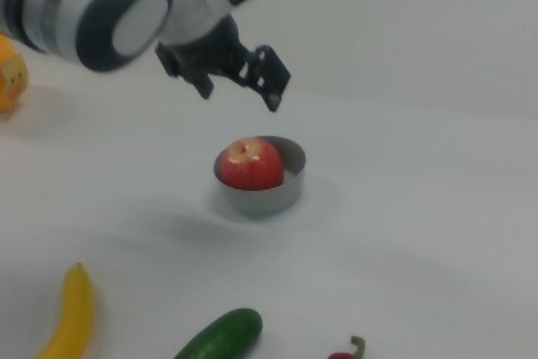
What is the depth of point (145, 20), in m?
0.833
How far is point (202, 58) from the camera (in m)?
0.965
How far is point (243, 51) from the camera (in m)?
0.996
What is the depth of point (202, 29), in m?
0.925
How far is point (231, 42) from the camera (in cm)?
97.3
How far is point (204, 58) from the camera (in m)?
0.965
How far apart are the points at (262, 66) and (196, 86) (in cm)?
13.1
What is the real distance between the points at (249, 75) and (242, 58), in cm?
3.1
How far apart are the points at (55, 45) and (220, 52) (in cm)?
20.2
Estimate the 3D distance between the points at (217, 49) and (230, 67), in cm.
4.9
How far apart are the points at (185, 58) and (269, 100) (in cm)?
12.4
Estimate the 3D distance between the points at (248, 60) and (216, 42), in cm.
5.1
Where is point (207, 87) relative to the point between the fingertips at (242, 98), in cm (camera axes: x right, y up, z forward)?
-4.1, 1.3, 1.3
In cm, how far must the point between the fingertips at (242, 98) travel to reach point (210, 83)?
4.5
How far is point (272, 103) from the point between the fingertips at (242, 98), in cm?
5.2
